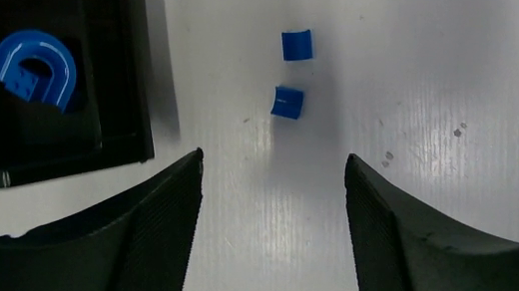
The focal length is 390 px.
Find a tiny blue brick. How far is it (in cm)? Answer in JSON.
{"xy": [296, 43], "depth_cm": 21.9}
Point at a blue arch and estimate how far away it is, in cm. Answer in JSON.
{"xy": [24, 45], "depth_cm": 22.4}
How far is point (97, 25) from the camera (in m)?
0.194
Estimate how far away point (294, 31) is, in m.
0.222
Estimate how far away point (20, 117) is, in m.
0.248
